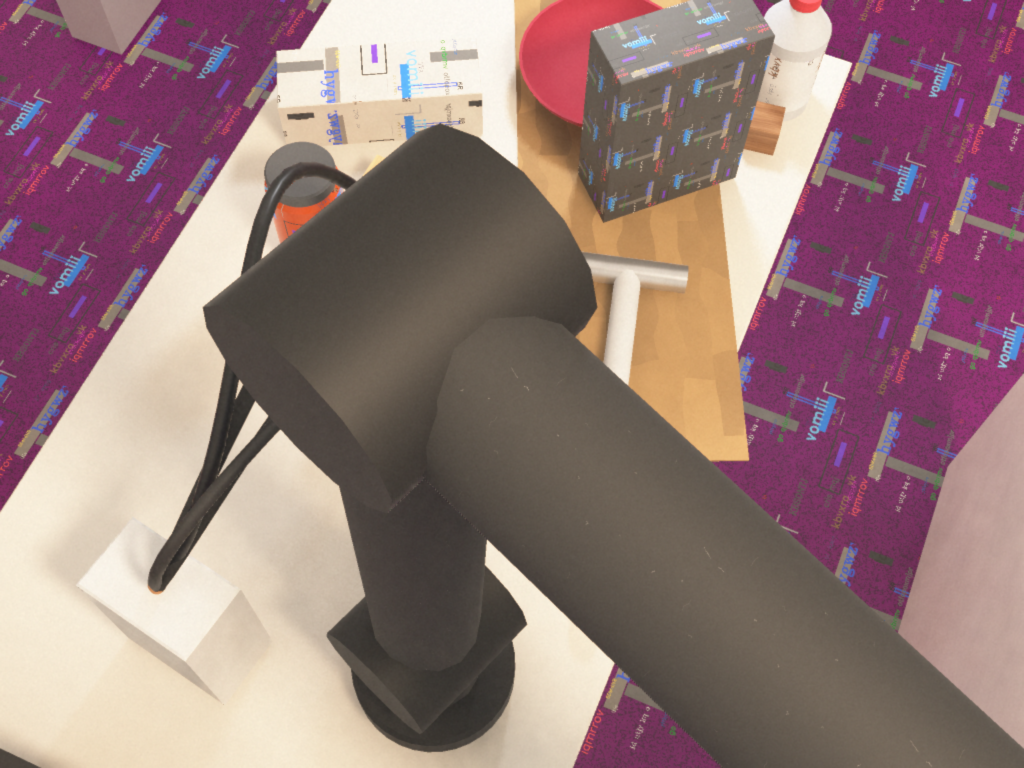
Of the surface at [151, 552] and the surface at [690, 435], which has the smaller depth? The surface at [151, 552].
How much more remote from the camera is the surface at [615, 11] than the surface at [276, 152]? 21.7cm.
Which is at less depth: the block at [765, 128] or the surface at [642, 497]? The surface at [642, 497].
